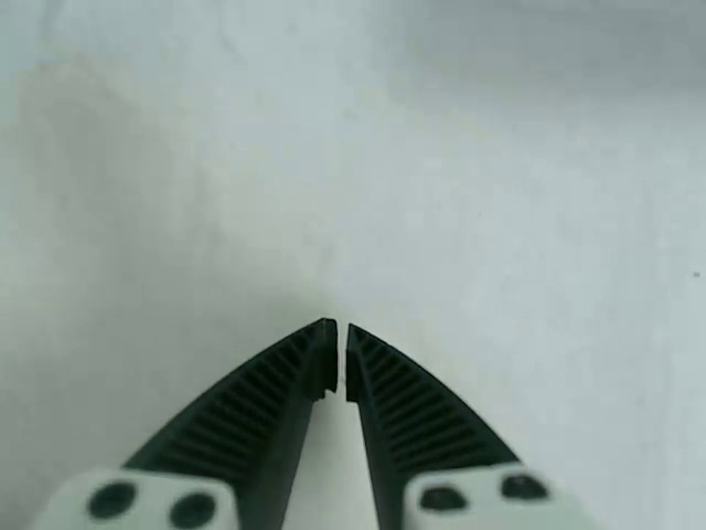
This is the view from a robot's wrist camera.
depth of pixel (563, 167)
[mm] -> Approximately 141 millimetres.
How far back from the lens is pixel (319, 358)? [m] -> The camera is 0.117 metres from pixel (319, 358).
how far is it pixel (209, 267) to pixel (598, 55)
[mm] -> About 127 millimetres.
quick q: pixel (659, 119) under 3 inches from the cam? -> No.
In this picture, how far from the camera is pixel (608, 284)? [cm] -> Roughly 13.8 centimetres from the viewpoint.
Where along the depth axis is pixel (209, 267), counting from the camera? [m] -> About 0.141 metres from the camera.
